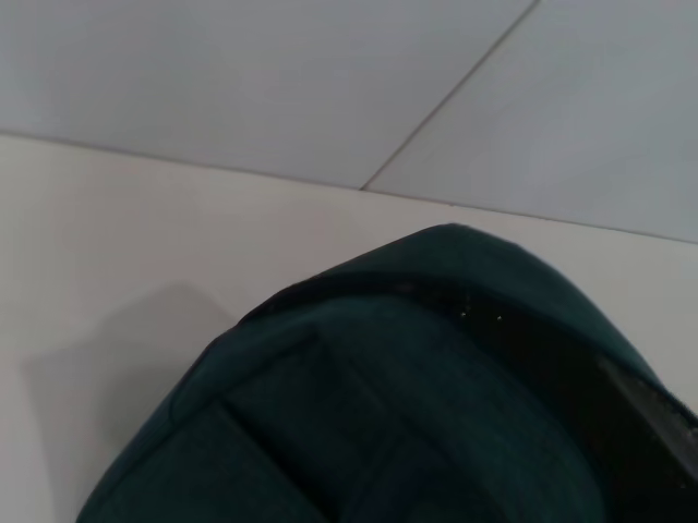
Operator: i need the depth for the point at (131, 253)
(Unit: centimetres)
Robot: 36.5 cm
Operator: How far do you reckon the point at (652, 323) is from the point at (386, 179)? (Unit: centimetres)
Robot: 34.1 cm
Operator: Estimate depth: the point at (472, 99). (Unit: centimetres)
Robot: 44.4 cm
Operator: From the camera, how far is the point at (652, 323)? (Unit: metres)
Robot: 0.665 m
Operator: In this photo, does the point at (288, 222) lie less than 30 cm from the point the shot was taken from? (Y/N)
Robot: N
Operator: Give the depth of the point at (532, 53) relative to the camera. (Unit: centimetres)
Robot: 41.9 cm
